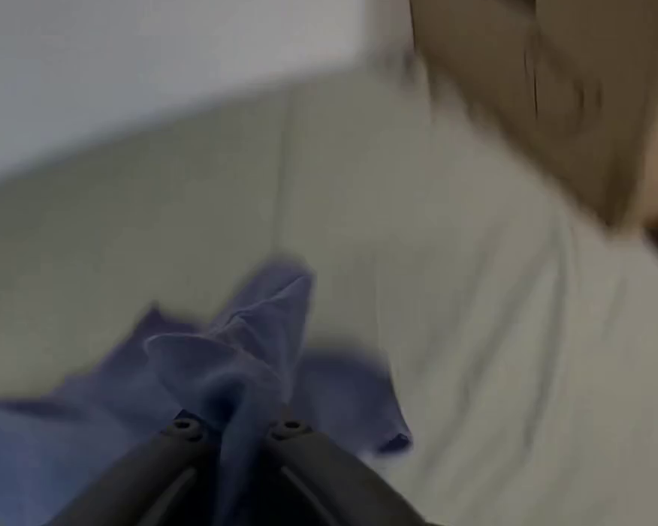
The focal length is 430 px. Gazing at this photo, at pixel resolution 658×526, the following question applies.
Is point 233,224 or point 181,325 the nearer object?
point 181,325

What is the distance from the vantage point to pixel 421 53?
79.1 cm

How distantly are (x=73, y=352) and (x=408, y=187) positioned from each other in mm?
436

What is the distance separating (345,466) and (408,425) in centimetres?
26.5

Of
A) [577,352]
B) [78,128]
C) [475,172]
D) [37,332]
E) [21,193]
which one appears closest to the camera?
[577,352]

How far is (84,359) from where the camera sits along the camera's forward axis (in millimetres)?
397

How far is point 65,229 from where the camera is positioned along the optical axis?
0.562 meters

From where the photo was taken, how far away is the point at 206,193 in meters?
0.564

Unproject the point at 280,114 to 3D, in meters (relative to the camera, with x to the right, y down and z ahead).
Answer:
(-0.077, -0.252, 0.691)

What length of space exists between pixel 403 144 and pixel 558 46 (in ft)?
0.823

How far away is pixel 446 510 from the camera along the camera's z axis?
10.86 inches

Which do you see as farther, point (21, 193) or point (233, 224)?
point (21, 193)

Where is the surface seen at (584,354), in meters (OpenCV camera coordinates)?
(0.232, 0.083, 0.341)

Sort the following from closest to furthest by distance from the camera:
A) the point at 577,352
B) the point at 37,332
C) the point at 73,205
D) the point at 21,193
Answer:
the point at 577,352, the point at 37,332, the point at 73,205, the point at 21,193

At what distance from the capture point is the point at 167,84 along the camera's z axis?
2.445 ft

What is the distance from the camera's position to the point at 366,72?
2.491ft

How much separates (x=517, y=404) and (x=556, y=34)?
384mm

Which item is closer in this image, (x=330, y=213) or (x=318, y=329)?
(x=318, y=329)

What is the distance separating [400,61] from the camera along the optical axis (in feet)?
2.538

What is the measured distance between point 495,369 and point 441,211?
200 mm

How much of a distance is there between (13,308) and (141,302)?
21.1 cm

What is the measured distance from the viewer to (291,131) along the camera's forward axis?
645mm

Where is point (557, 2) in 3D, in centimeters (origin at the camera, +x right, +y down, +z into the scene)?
(26.7, -26.9, 37.3)
